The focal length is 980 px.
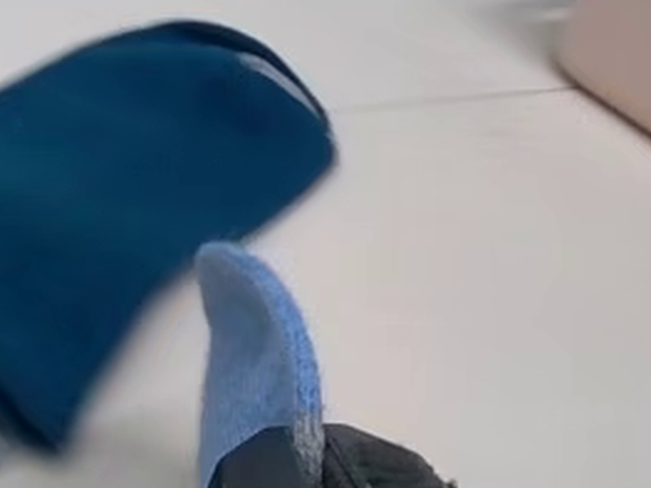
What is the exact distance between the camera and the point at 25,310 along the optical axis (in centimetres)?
17.4

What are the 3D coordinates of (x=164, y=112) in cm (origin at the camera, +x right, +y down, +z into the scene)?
(-4.4, -3.5, 26.5)

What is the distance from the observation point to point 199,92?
278 millimetres

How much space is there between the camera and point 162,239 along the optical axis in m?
0.215

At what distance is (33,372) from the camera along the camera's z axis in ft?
0.536

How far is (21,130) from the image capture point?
0.779 feet

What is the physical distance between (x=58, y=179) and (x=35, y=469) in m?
0.079

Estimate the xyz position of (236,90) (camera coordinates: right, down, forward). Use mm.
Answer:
(-26, -43, 282)

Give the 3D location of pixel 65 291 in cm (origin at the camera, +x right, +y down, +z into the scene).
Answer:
(-5.0, 0.9, 18.4)

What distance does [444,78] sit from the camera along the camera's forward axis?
379 mm

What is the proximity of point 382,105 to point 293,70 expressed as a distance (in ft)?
0.149

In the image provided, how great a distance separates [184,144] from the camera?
25.7 cm

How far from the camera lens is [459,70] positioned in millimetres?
391

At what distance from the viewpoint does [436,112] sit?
1.154ft

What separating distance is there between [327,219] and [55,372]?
0.116m
